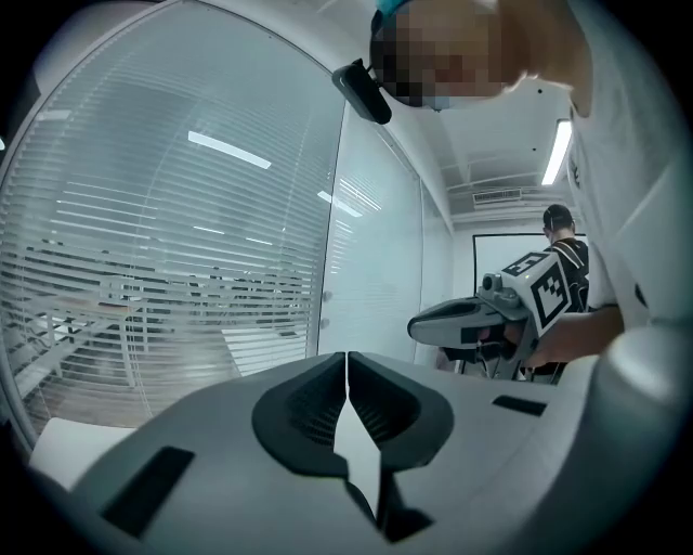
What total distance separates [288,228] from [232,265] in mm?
194

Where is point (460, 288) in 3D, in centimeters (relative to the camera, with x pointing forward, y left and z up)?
(267.9, -210.2, -24.6)

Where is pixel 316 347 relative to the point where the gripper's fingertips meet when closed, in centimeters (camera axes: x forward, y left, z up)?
(42.3, 11.4, -19.5)

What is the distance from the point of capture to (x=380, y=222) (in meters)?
0.854

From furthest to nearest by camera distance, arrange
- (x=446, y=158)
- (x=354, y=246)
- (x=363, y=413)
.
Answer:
(x=446, y=158) → (x=354, y=246) → (x=363, y=413)

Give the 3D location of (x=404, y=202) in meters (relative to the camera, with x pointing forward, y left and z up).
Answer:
(1.113, -0.421, 0.543)

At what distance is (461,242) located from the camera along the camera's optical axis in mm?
2915

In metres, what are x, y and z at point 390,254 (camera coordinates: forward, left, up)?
(0.932, -0.251, 0.125)

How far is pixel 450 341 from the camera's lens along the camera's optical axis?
15.3 centimetres

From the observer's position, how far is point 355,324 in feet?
2.282

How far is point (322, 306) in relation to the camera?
0.560m

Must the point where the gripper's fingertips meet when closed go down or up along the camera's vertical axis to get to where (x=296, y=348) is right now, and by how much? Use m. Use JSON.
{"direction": "down", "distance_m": 0.175}

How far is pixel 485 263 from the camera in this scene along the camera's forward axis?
1.070 metres

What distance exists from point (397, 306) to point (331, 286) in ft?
1.921

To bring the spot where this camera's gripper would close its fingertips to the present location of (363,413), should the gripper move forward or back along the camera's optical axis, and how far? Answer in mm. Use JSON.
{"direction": "back", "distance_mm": 24}

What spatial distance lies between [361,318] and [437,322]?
574 millimetres

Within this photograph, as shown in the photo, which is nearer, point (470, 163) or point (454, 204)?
point (470, 163)

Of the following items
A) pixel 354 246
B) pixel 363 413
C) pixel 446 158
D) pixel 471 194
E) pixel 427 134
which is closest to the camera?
pixel 363 413

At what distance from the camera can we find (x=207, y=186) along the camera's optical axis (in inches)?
11.32

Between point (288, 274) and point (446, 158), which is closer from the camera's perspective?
point (288, 274)

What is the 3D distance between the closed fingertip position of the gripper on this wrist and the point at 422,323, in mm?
107

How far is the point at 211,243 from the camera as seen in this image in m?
0.310

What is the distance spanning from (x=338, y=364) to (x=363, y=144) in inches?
40.11

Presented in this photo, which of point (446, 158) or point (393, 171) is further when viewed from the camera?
point (446, 158)

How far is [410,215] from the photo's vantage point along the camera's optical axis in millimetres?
1208

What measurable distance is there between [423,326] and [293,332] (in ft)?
1.337

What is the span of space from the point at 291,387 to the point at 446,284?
2.739 metres
